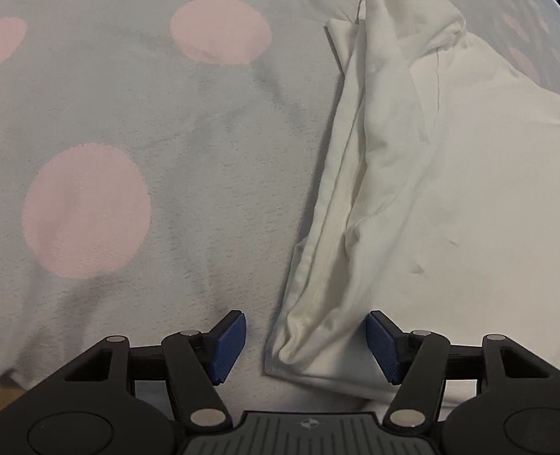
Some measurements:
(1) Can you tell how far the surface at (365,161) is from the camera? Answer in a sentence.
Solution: From where the picture was taken, the surface at (365,161) is about 18.4 cm away.
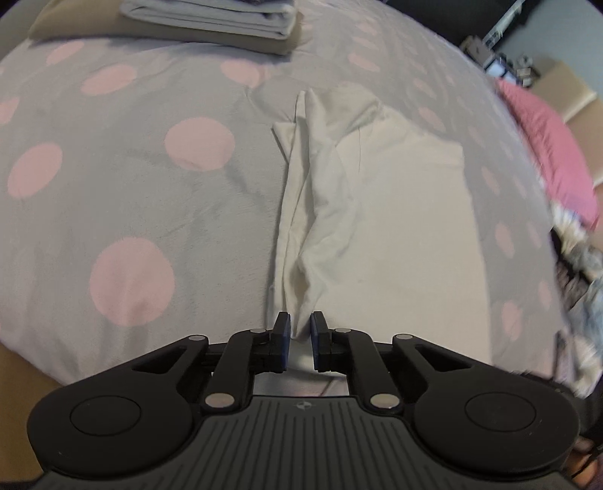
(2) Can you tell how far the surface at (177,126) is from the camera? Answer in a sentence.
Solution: From where the picture was taken, the surface at (177,126) is about 24.7 cm away.
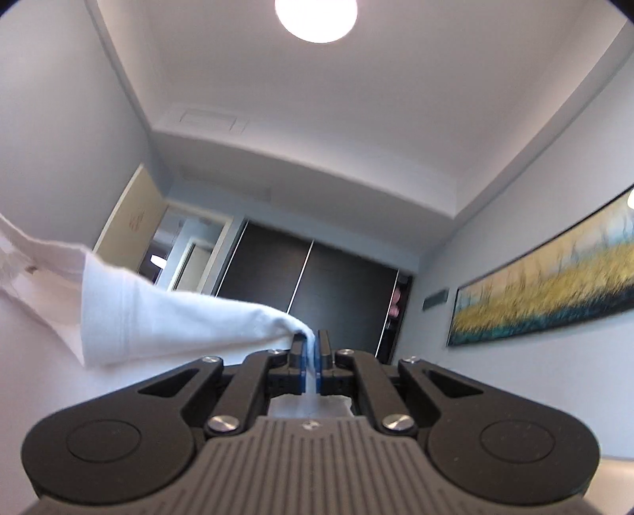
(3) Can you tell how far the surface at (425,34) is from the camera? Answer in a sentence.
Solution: From where the picture was taken, the surface at (425,34) is about 107.5 cm away.
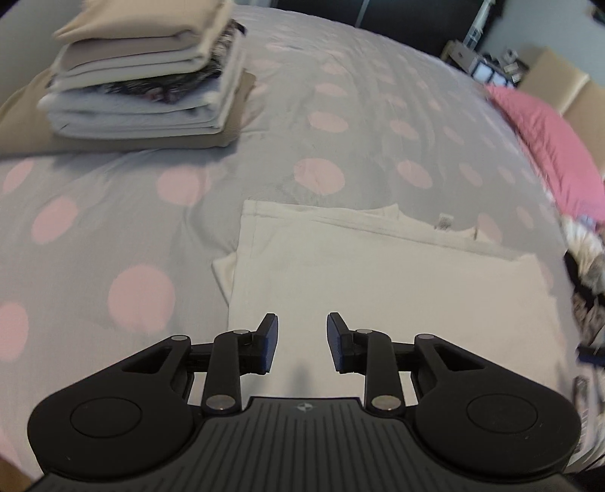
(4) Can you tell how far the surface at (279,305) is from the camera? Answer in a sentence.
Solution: From where the picture was taken, the surface at (279,305) is about 26.5 cm away.
